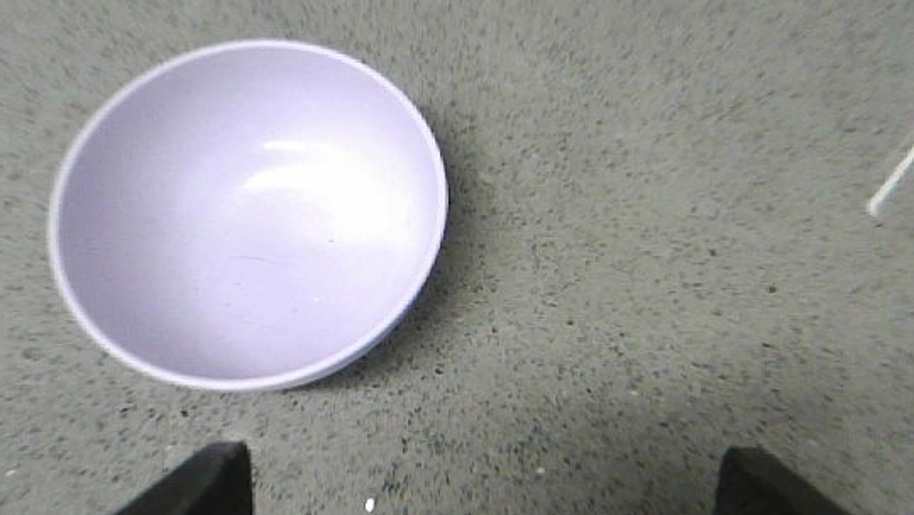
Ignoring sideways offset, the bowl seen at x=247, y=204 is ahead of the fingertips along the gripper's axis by 230 millimeters.
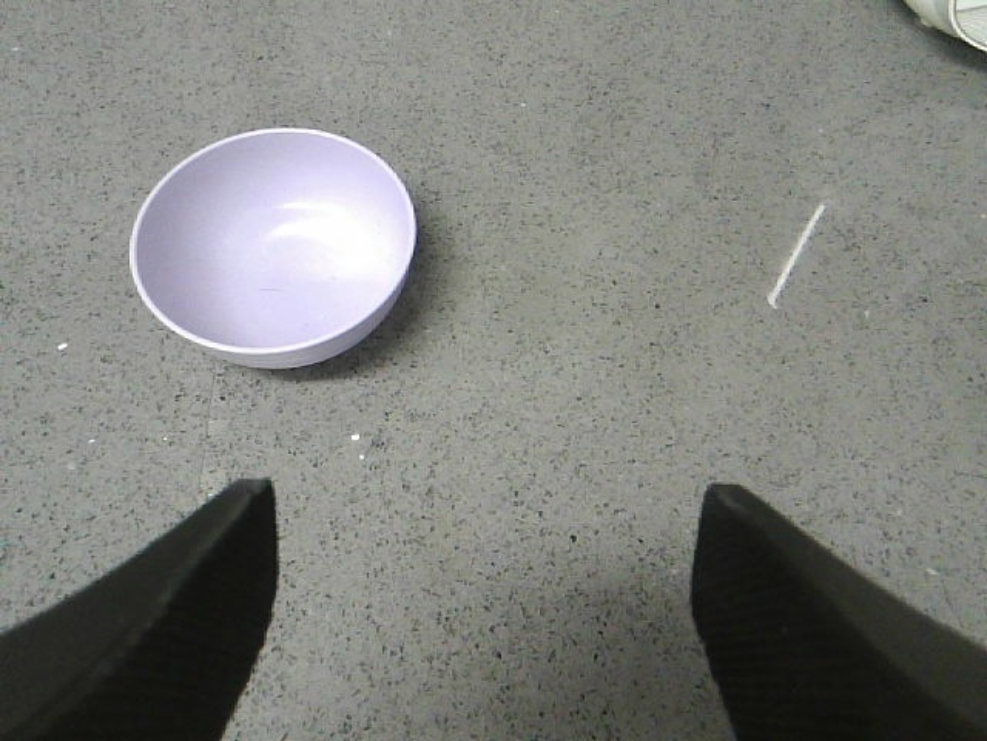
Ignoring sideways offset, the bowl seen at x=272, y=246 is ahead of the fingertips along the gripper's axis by 308 millimeters.
